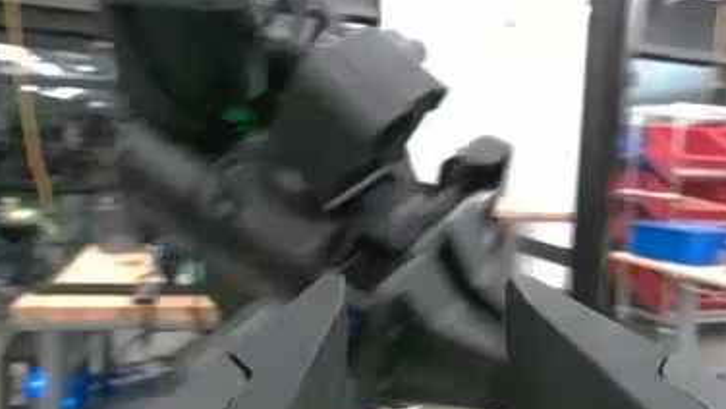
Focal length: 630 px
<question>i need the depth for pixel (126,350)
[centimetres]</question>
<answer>Approx. 287.8 cm</answer>
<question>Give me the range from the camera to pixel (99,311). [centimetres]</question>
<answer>Approx. 178.6 cm</answer>
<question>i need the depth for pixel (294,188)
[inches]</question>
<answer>Approx. 8.6 in</answer>
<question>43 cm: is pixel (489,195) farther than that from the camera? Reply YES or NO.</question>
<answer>NO</answer>
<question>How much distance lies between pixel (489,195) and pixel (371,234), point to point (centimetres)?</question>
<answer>Approx. 7.6 cm</answer>
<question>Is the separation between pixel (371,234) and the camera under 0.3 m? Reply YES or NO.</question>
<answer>YES</answer>
